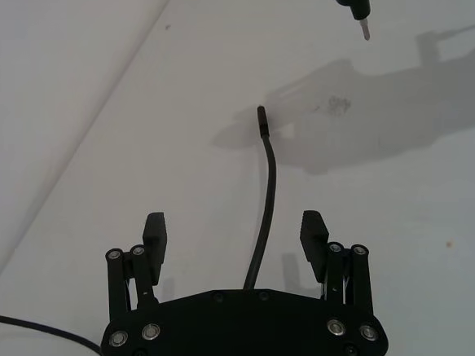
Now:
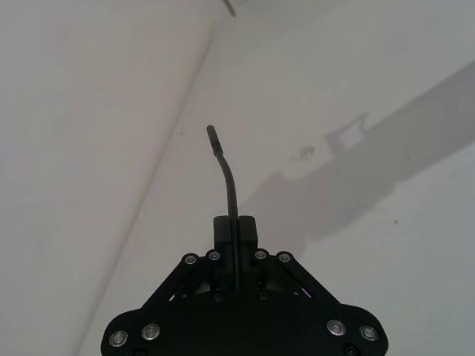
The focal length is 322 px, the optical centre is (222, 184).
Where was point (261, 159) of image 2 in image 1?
[276, 97]
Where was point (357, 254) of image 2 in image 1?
[387, 271]
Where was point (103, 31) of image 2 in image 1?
out of view
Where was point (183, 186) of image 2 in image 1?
[164, 103]
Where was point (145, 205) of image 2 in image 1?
[110, 113]
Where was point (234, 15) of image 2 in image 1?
out of view
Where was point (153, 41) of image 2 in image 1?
out of view
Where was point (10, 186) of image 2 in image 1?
out of view
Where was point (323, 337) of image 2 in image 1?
on the gripper
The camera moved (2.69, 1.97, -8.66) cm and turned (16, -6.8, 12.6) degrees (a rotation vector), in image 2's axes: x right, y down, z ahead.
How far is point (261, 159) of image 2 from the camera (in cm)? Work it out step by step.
In image 1: (276, 97)
Lens distortion: small
With the camera's turn undone = (276, 97) rotated by (-16, 6.8, -12.6) degrees = (303, 174)
Disparity in x = 303 - 261 = 42 px
Pixels from centre = 303 - 222 = 81 px
Depth = (focal length * move right - pixels from centre * move ahead) / disparity = (322 * 2.69 - 81 * (-8.66)) / 42 = (866.18 - (-701.46)) / 42 = 1567.64 / 42 = 37.3 cm
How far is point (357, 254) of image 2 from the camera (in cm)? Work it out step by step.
In image 1: (387, 271)
Lens distortion: small
With the camera's turn undone = (387, 271) rotated by (-16, 6.8, -12.6) degrees = (491, 336)
Disparity in x = 491 - 357 = 134 px
Pixels from centre = 491 - 222 = 269 px
Depth = (focal length * move right - pixels from centre * move ahead) / disparity = (322 * 2.69 - 269 * (-8.66)) / 134 = (866.18 - (-2329.54)) / 134 = 3195.72 / 134 = 23.8 cm
